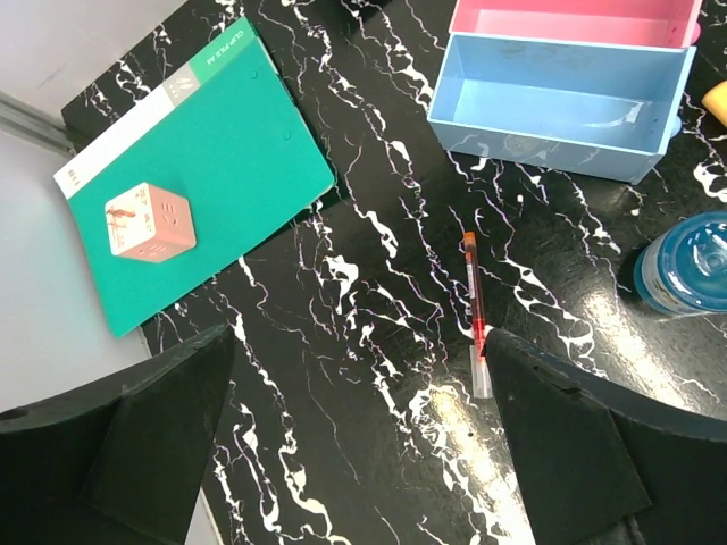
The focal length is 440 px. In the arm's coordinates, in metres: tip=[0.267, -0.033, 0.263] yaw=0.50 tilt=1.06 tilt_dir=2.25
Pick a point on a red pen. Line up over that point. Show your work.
Red pen: at (475, 301)
Going straight down, the gripper lands at: (452, 346)
Error right in the image ~ 0.021 m
Error up in the image ~ 0.038 m
Image right, in the arm's axes = (cos(yaw), sin(yaw)) = (cos(0.50), sin(0.50)) = (0.878, 0.479)
Image up, in the arm's axes = (-sin(yaw), cos(yaw)) = (-0.479, 0.878)
Move = error right * image right + error up * image up = 0.021 * (0.878, 0.479) + 0.038 * (-0.479, 0.878) = (0.000, 0.043) m
Target = tip + move = (0.267, -0.033) + (0.000, 0.043) = (0.267, 0.010) m
Length of the move = sqrt(0.000**2 + 0.043**2) = 0.043 m
Already lined up (within 0.02 m)? 0.043 >= 0.02, so no
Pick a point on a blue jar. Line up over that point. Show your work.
Blue jar: at (679, 275)
Going straight down, the gripper lands at: (452, 346)
Error right in the image ~ 0.151 m
Error up in the image ~ 0.043 m
Image right, in the arm's axes = (cos(yaw), sin(yaw)) = (cos(0.50), sin(0.50)) = (0.878, 0.479)
Image up, in the arm's axes = (-sin(yaw), cos(yaw)) = (-0.479, 0.878)
Move = error right * image right + error up * image up = 0.151 * (0.878, 0.479) + 0.043 * (-0.479, 0.878) = (0.112, 0.110) m
Target = tip + move = (0.267, -0.033) + (0.112, 0.110) = (0.379, 0.077) m
Length of the move = sqrt(0.112**2 + 0.110**2) = 0.157 m
Already lined up (within 0.02 m)? 0.157 >= 0.02, so no
